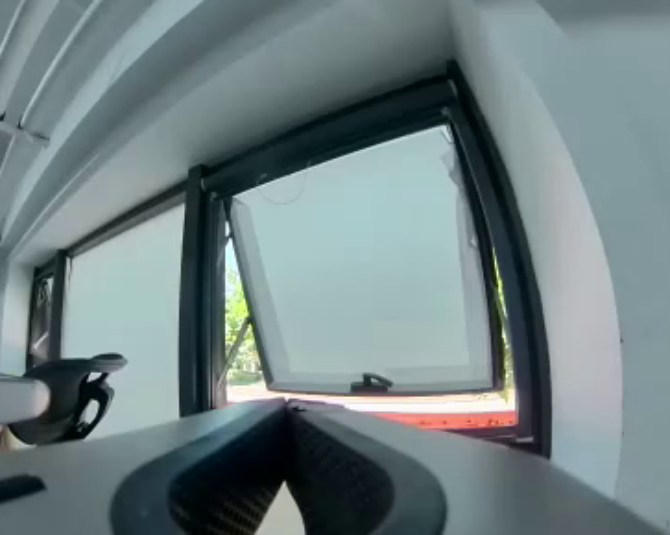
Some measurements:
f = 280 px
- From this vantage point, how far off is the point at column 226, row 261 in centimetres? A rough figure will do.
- I'd estimate 97 cm.
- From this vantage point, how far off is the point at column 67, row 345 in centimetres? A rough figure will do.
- I'd estimate 152 cm.
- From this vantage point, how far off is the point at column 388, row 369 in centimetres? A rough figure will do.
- I'd estimate 89 cm.
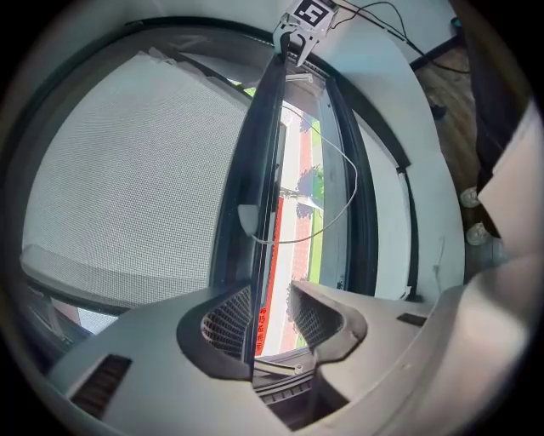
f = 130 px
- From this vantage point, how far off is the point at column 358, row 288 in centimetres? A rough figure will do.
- I'd estimate 17 cm.
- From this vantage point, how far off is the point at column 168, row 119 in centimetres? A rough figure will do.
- I'd estimate 26 cm.
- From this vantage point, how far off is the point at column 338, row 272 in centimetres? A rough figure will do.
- I'd estimate 21 cm.
